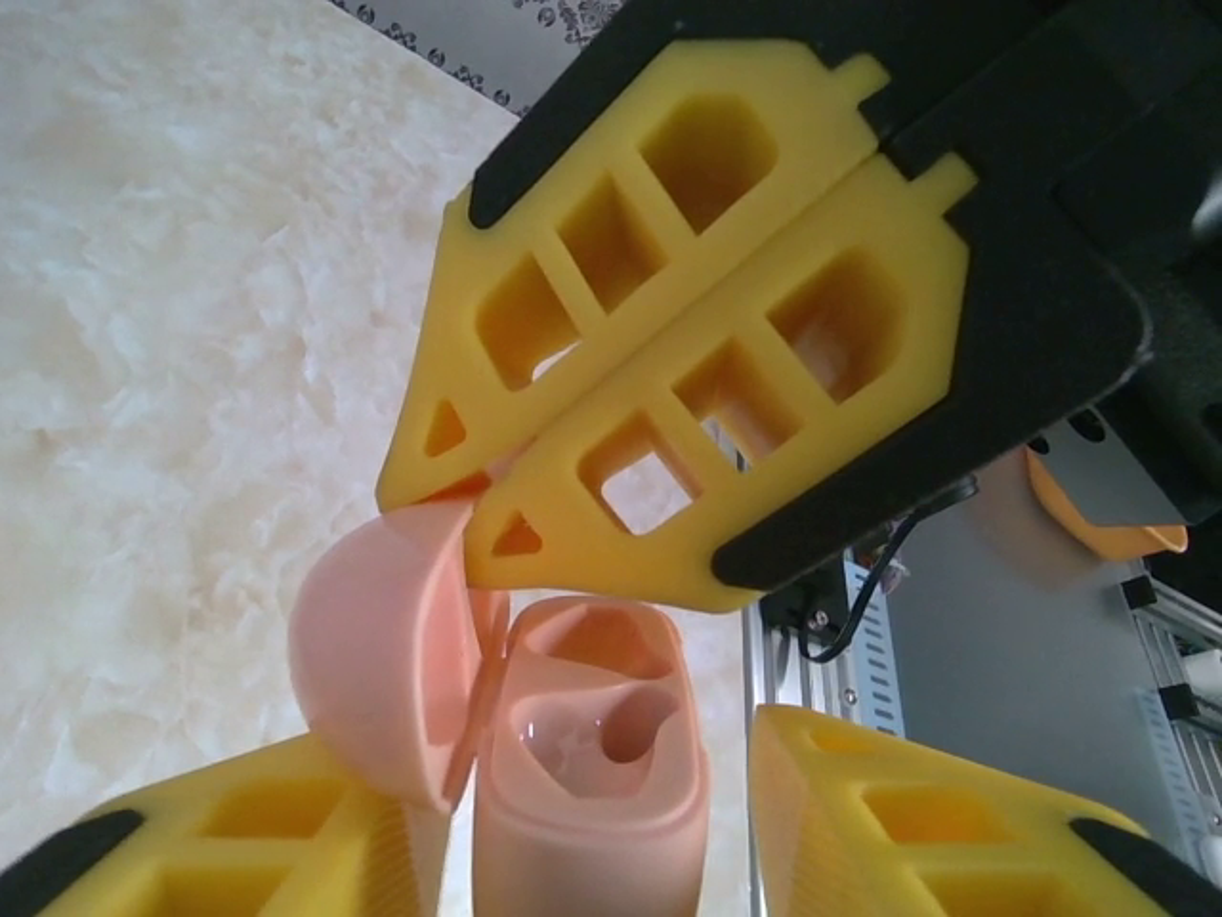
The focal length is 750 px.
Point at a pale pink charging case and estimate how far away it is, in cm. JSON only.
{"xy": [583, 763], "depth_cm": 7.2}
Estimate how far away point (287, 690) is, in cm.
29.9
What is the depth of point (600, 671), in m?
0.081
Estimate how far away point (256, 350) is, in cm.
36.0
